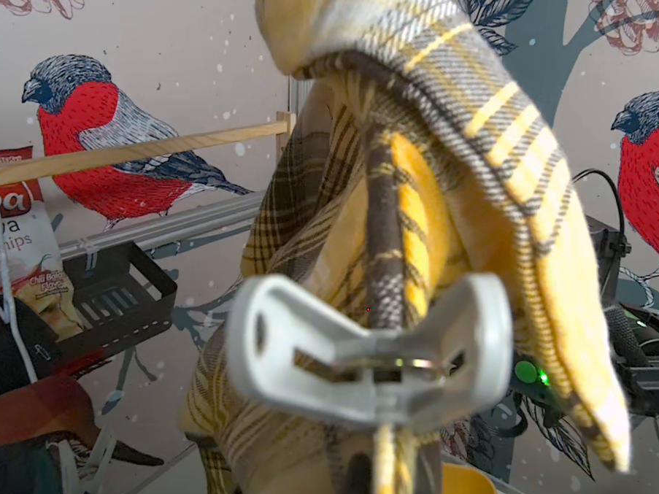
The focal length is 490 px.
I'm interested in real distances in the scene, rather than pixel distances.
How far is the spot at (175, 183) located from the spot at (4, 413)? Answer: Around 57.0 cm.
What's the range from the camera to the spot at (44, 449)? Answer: Around 34.2 cm.
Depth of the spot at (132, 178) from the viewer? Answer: Around 80.5 cm.
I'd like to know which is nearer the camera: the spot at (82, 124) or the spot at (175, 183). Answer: The spot at (82, 124).
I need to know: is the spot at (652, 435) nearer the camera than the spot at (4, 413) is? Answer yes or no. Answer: No.
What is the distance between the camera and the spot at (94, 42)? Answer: Around 70.0 cm.
